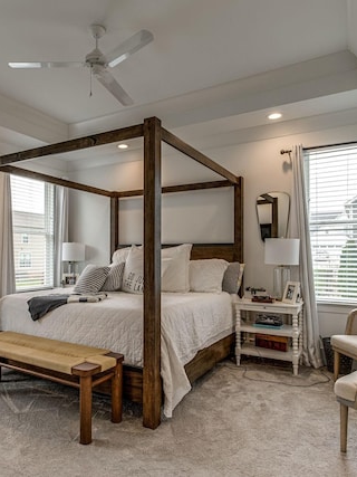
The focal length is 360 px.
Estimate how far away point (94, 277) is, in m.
3.86
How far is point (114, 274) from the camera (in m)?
4.12
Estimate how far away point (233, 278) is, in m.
4.16
